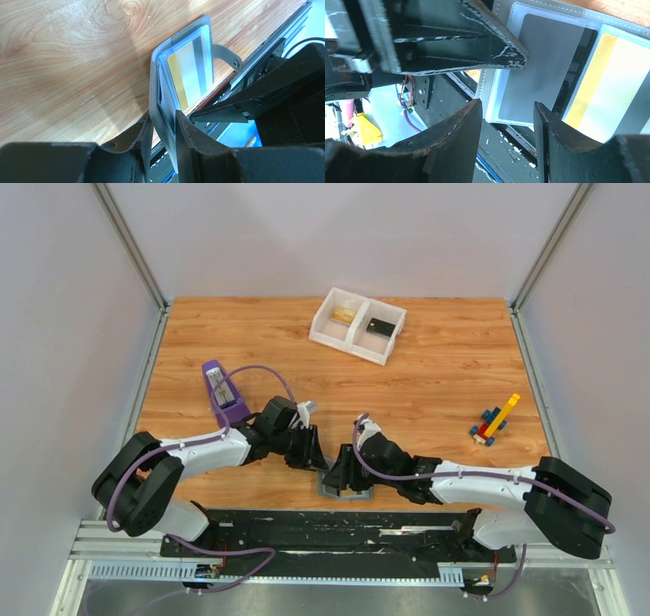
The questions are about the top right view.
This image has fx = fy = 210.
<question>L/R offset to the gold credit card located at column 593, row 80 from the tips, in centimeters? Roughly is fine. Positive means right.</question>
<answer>+6</answer>
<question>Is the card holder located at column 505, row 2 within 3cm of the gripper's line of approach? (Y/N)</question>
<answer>N</answer>
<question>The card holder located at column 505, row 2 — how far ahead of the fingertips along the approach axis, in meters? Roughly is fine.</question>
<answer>0.04</answer>
